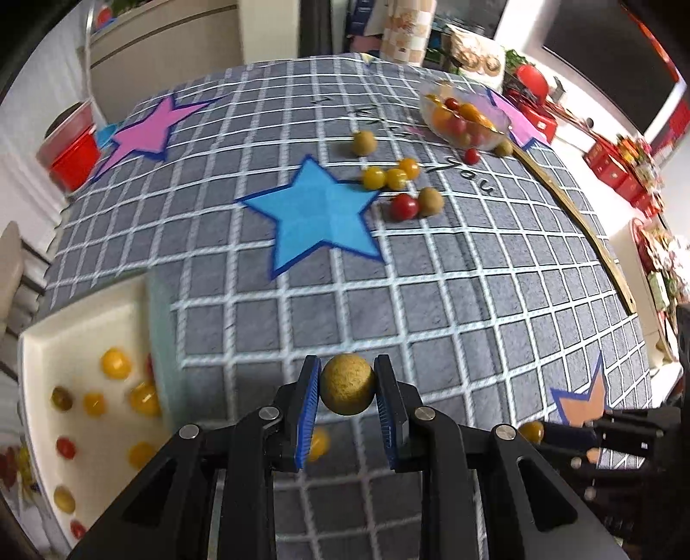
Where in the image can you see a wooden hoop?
[573,215]

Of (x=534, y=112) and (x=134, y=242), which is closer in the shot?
(x=134, y=242)

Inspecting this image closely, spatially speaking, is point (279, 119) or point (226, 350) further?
point (279, 119)

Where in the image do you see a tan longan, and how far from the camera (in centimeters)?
[347, 384], 10.3 centimeters

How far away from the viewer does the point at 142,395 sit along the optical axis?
0.120 metres

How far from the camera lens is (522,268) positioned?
8.15 inches

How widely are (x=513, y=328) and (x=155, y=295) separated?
0.265 metres

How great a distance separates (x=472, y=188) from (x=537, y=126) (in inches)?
59.76

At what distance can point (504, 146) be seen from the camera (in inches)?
10.16

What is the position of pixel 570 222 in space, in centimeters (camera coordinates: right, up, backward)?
(29.2, 9.3, -24.7)

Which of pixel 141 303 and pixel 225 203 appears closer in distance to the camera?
pixel 141 303

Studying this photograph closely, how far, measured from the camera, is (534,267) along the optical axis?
0.687 feet

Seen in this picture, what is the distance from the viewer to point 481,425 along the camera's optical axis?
0.153 meters

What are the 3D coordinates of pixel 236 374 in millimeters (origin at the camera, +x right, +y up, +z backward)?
(-71, -52, -155)

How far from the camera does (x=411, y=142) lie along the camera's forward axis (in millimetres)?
258

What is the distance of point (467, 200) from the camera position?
0.230 m

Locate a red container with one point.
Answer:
(69, 150)

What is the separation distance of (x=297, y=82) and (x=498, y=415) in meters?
0.477

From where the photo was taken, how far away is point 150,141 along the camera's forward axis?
0.796 feet

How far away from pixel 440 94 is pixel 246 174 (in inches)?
10.88

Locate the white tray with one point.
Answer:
(47,344)
